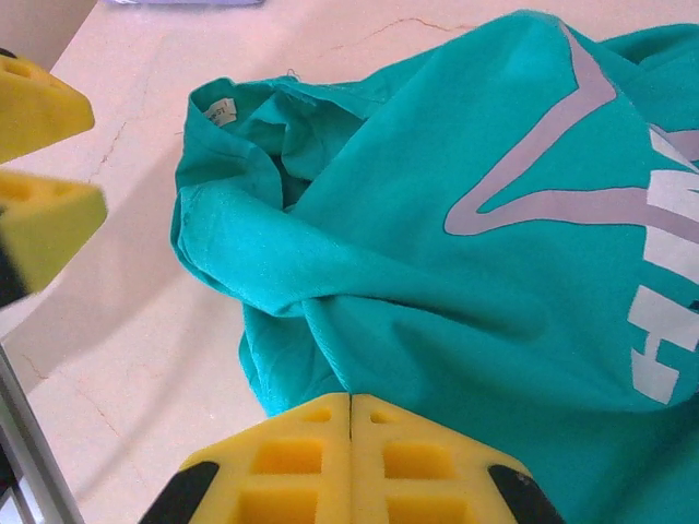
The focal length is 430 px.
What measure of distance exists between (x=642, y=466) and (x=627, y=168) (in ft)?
0.306

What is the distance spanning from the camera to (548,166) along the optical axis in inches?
5.65

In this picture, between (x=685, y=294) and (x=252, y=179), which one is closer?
(x=685, y=294)

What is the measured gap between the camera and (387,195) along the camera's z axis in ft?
0.530

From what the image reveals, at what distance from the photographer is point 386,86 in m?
0.234

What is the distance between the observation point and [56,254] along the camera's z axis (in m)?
0.146

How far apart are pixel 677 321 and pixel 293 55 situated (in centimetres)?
30.3

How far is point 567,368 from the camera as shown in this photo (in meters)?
0.126

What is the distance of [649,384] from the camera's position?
4.99 inches

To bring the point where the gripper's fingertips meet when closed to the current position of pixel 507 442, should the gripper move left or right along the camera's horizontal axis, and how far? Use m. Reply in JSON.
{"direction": "right", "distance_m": 0.045}

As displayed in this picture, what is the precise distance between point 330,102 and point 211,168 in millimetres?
80

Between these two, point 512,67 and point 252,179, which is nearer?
point 512,67

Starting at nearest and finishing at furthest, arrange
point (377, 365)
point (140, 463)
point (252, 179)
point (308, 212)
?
point (377, 365)
point (308, 212)
point (252, 179)
point (140, 463)

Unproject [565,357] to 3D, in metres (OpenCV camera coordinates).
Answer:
(0.065, 0.028, 0.127)

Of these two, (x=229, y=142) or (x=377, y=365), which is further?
(x=229, y=142)

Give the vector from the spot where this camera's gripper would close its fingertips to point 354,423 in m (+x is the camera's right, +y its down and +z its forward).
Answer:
(0.000, -0.005, -0.017)

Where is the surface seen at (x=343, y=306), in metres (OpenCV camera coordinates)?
(-0.001, 0.013, 0.125)

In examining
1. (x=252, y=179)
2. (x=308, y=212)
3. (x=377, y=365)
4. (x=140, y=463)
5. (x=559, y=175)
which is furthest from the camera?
(x=140, y=463)

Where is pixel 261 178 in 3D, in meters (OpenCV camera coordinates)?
(-0.051, -0.049, 0.254)

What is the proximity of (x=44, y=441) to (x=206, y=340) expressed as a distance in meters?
0.170

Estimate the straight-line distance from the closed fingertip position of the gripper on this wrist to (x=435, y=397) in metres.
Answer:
0.033

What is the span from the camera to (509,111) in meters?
0.155

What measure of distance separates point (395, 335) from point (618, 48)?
18.6cm

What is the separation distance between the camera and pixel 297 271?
0.137 metres

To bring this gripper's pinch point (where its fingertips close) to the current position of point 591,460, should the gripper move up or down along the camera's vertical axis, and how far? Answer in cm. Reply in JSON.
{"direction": "down", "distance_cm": 2.7}

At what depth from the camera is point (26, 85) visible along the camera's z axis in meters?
0.183

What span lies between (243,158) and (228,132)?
23 mm
